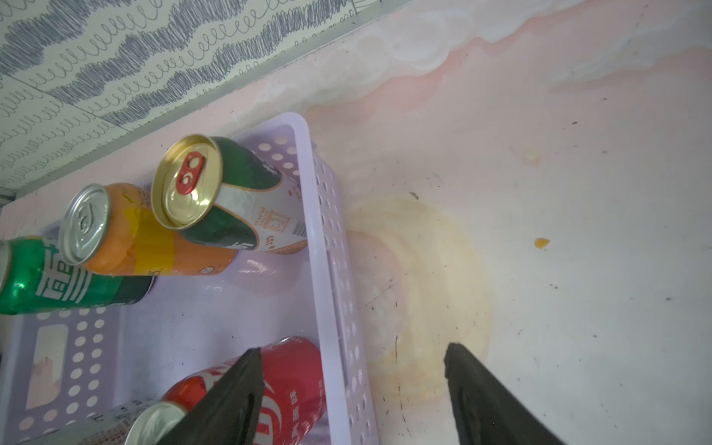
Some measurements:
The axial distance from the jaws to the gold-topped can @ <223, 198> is 6.6 cm.
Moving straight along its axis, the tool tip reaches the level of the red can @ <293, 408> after 2.6 cm.
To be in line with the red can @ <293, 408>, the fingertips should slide 3.8 cm left.
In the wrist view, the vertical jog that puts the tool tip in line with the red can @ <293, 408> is 8.0 cm down.
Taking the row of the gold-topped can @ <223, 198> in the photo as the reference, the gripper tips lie below it.
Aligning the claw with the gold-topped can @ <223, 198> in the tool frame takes 7.3 cm left and 3.4 cm up.
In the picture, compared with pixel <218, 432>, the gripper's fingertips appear higher.
